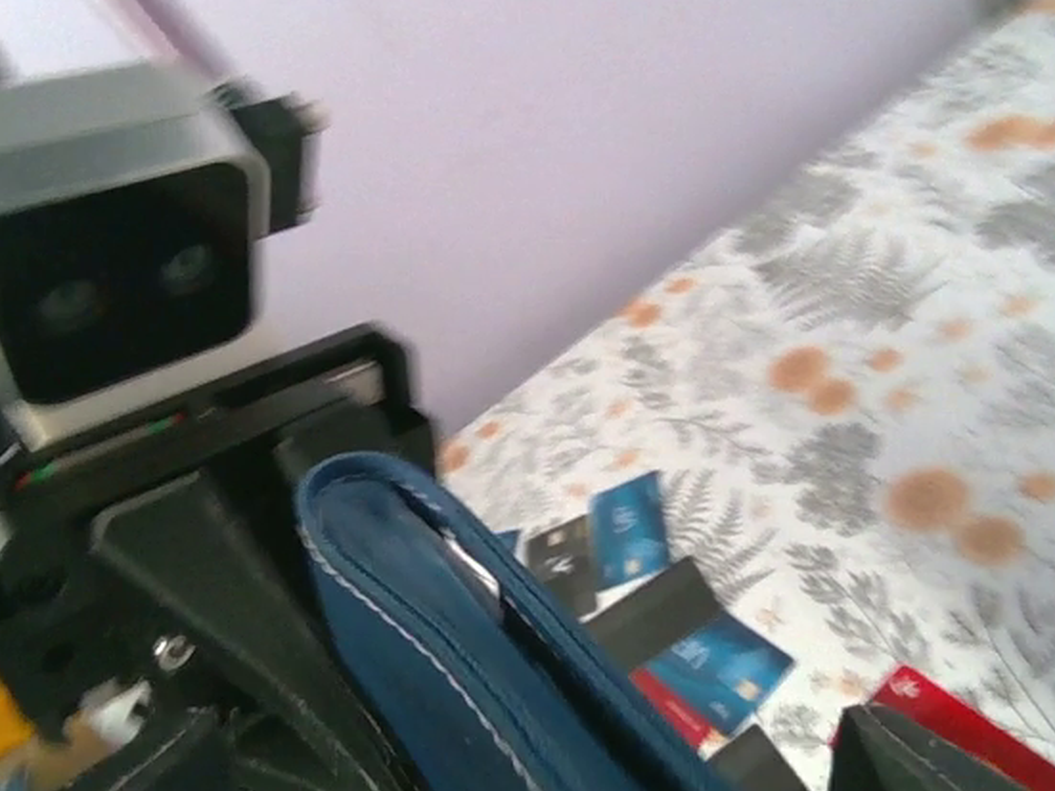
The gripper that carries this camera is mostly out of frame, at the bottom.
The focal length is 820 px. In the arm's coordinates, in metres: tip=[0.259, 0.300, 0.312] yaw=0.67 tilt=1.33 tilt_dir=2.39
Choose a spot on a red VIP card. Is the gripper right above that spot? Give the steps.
Red VIP card: pixel (929, 694)
Going straight down, the gripper lands at: (540, 753)
Offset right in the image ≈ 0.022 m
Offset up in the image ≈ 0.163 m
Image right, in the arm's axes = (cos(yaw), sin(yaw)) = (cos(0.67), sin(0.67)) = (0.784, 0.621)
Image up, in the arm's axes = (-sin(yaw), cos(yaw)) = (-0.621, 0.784)
Move = offset right × image right + offset up × image up = 0.022 × (0.784, 0.621) + 0.163 × (-0.621, 0.784) = (-0.084, 0.141) m
Goal = tip + move = (0.259, 0.300) + (-0.084, 0.141) = (0.175, 0.441) m
Length of the move = √((-0.084)² + 0.141²) = 0.164 m
Lined up (within 0.02 m)? 0.164 ≥ 0.02, so no
